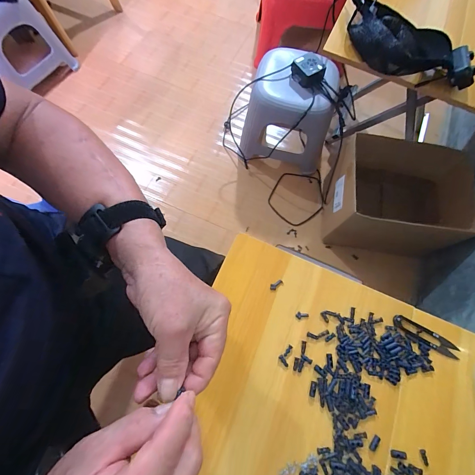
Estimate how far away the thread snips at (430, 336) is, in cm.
41.0
